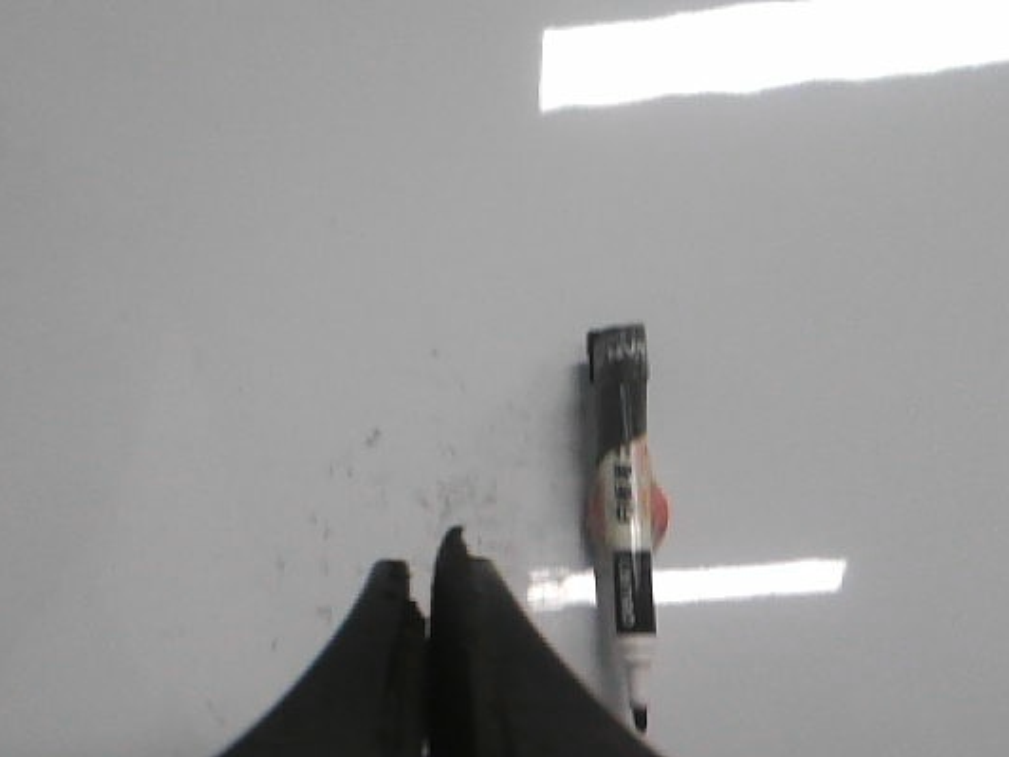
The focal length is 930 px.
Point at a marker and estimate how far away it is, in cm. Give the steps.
Location: (623, 522)
Edge pixels: (625, 327), (629, 706)
Apparent span = √((629 − 625)² + (706 − 327)²) = 379 px
Physical span ≈ 13.3 cm
Depth = focal length × physical span ÷ apparent span = 930 × 13.3 ÷ 379 = 32.6 cm
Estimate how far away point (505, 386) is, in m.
0.366
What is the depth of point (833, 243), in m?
0.376
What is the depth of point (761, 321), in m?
0.369
